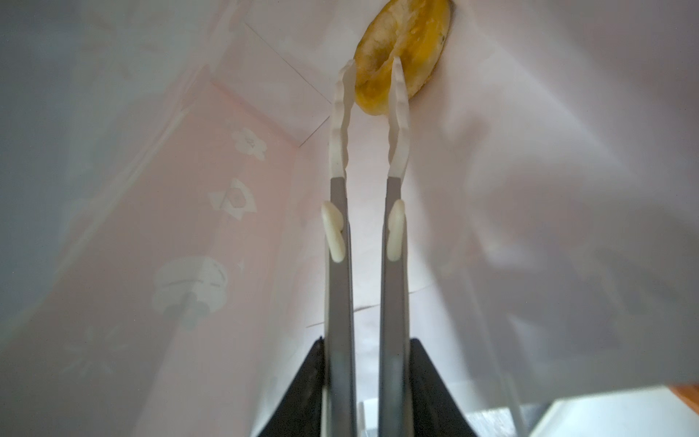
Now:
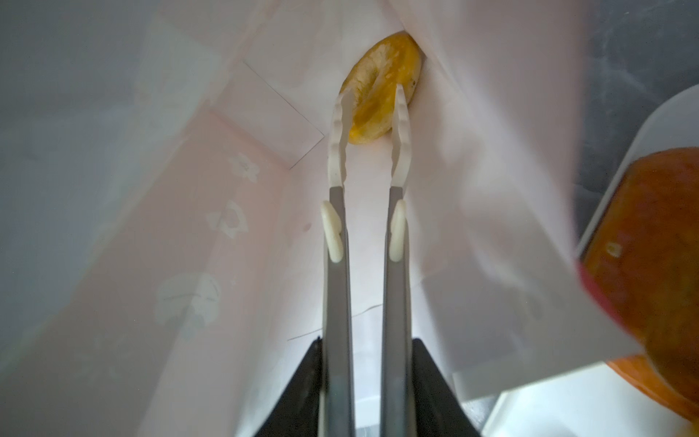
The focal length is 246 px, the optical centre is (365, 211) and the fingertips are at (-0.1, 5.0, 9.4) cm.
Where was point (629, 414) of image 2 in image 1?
out of view
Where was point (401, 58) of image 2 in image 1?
[428, 8]
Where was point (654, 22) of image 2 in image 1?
out of view
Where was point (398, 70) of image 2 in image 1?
[426, 23]
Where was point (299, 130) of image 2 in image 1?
[309, 102]
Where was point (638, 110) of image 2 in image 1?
out of view
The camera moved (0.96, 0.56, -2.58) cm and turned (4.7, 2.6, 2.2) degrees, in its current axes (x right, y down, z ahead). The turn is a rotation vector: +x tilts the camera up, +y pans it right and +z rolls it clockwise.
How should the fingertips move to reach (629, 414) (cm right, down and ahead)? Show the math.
In image 1: out of view, so can't triangulate
Depth by eye ≈ 13.4 cm
Right of the camera ≈ 14.5 cm
Down from the camera ≈ 10.5 cm
Offset = (right, down, depth) - fingertips = (14.5, 10.5, 13.4) - (-0.1, 5.0, 9.4) = (14.6, 5.5, 4.0) cm
Between the fingers? no
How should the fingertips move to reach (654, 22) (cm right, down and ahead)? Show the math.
In image 1: out of view, so can't triangulate
Depth by eye ≈ 15.5 cm
Right of the camera ≈ 18.3 cm
Down from the camera ≈ -11.3 cm
Offset = (right, down, depth) - fingertips = (18.3, -11.3, 15.5) - (-0.1, 5.0, 9.4) = (18.4, -16.3, 6.1) cm
Between the fingers? no
